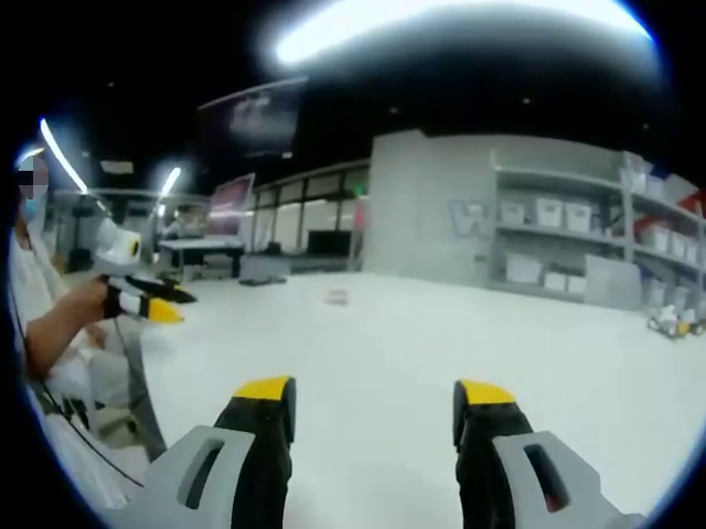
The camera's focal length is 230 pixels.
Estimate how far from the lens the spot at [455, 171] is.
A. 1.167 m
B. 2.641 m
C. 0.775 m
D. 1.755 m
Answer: B.
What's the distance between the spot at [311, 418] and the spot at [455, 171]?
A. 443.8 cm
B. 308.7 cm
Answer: B.
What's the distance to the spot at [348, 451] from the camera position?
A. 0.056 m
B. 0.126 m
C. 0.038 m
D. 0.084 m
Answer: B.
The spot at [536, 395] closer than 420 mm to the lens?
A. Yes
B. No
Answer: A.
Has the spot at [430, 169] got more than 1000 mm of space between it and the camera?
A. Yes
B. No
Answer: A.
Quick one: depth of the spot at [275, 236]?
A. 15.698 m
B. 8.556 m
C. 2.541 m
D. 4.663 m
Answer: D.
